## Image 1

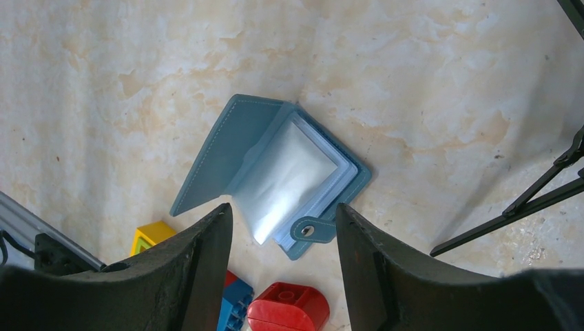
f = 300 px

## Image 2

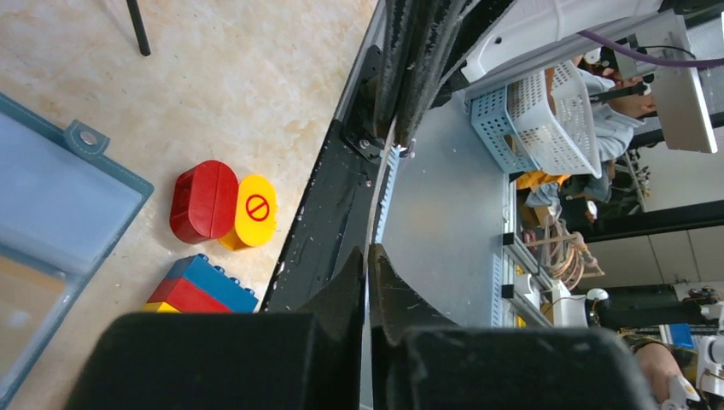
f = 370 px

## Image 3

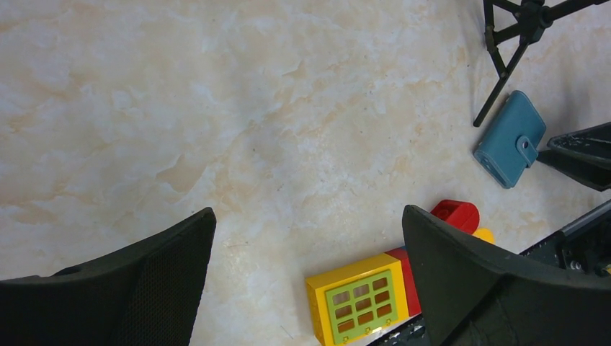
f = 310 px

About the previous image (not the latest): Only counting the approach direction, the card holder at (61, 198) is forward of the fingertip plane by 66 millimeters.
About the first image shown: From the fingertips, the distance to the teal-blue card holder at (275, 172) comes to 93 millimeters.
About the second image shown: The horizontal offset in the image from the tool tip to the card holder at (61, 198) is 189 millimeters left.
